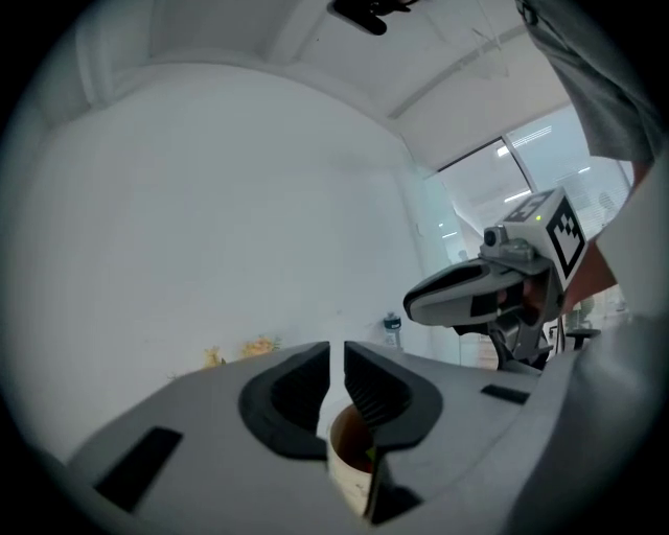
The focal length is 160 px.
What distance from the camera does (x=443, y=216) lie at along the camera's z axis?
1.383 meters

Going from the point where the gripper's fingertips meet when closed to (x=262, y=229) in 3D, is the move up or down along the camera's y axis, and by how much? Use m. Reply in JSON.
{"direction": "up", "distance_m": 0.164}

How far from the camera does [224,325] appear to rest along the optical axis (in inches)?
13.28

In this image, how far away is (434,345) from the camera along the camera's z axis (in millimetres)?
833

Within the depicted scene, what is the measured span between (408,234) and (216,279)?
0.943 meters

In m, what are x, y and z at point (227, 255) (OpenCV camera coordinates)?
(-0.291, -0.028, 0.375)

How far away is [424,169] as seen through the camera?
1461mm

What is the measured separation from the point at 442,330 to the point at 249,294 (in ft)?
3.824

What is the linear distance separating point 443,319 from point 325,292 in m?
0.433

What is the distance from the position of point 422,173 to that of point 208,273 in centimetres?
186.1

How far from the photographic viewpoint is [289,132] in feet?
1.869

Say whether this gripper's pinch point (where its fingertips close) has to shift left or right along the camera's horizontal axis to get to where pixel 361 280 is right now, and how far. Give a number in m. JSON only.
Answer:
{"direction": "right", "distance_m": 0.092}

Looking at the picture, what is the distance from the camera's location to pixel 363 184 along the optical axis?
75.5 centimetres

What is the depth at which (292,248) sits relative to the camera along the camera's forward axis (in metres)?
0.482

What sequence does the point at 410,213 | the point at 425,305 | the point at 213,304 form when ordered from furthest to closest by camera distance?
the point at 410,213, the point at 213,304, the point at 425,305

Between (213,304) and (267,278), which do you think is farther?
(267,278)

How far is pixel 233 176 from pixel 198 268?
12.19 inches

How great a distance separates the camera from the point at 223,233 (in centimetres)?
37.8

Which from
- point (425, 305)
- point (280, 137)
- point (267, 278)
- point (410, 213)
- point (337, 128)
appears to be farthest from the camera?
point (410, 213)

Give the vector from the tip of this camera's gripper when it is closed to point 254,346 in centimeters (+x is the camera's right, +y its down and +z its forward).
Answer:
(-15.8, 9.6, 14.6)

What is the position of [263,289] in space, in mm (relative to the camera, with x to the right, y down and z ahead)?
(-198, 67, 412)

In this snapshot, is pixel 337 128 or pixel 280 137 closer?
pixel 280 137

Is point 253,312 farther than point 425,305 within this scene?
Yes

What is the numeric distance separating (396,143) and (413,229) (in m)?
0.975

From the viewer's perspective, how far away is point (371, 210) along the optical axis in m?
0.740

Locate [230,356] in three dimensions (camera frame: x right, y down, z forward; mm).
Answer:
(-268, 233, 326)

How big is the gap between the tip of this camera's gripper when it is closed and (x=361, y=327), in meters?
0.494
